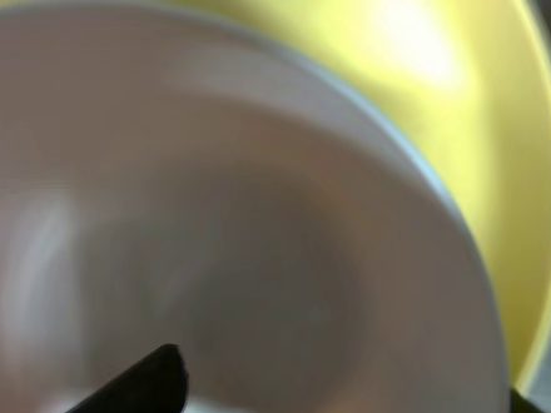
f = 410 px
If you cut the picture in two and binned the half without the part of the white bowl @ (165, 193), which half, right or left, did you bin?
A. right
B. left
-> A. right
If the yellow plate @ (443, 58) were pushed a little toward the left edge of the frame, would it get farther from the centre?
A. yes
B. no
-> B. no
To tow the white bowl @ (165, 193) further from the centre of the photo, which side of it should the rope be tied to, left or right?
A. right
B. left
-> B. left
